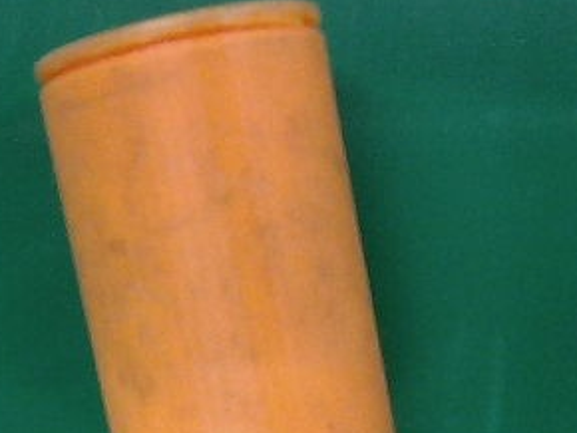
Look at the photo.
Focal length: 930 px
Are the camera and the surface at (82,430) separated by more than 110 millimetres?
Yep

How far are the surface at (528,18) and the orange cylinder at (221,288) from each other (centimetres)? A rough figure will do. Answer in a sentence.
In the real scene, the surface at (528,18) and the orange cylinder at (221,288) are separated by 8 centimetres, point to point.

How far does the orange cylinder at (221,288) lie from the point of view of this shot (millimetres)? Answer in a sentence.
From the viewpoint of this photo, the orange cylinder at (221,288) is 133 millimetres away.

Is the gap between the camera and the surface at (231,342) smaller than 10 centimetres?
Nope

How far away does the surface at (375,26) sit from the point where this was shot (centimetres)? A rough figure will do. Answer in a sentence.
From the lens, the surface at (375,26) is about 17 centimetres away.

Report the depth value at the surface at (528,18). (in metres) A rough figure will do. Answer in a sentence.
The camera is separated from the surface at (528,18) by 0.17 metres.

